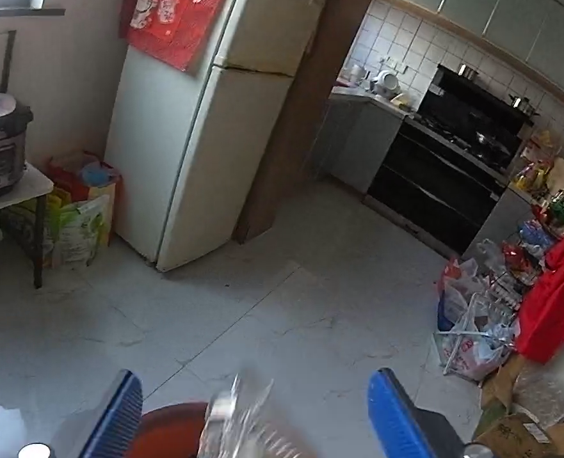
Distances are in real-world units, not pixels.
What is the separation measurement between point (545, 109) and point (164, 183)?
120.49 inches

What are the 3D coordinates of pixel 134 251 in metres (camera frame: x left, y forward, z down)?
(0.632, 1.611, 0.088)

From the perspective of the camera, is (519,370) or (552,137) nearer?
(519,370)

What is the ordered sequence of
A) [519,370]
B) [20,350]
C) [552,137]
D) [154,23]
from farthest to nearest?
[552,137] > [519,370] > [154,23] > [20,350]

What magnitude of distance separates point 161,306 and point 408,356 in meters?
1.14

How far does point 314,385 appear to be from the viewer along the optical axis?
137.8 centimetres

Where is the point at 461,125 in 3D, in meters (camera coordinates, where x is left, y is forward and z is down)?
(-1.463, 2.918, -0.872)

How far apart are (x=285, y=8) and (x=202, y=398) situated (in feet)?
4.34

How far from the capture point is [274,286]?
5.862 feet

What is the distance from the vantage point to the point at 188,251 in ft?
5.27

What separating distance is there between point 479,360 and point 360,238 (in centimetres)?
116.7

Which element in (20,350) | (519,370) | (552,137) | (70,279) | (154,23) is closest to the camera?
(20,350)

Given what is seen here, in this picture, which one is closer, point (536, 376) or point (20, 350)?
point (20, 350)

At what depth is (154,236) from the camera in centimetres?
149.7

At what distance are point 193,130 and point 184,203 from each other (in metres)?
0.28

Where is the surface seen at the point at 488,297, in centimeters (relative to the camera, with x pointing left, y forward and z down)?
(-112.0, 189.9, 33.8)

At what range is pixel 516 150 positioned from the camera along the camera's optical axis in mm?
2746

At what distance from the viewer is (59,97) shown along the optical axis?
51.43 inches

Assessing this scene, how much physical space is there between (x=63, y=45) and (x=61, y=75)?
0.410 ft

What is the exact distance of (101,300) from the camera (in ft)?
4.31

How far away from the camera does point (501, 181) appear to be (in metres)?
2.55

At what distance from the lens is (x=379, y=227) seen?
9.433 feet
